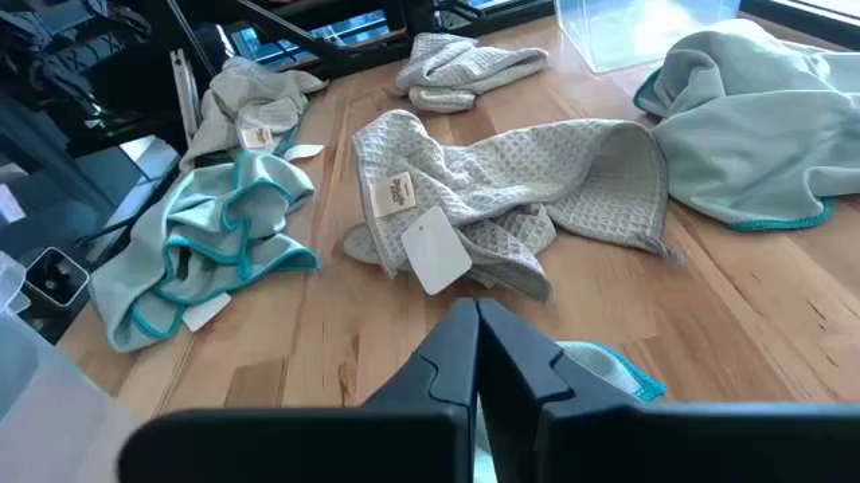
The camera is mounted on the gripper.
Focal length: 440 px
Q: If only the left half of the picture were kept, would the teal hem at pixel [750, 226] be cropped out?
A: Yes.
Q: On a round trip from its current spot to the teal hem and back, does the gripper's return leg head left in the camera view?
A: Yes.
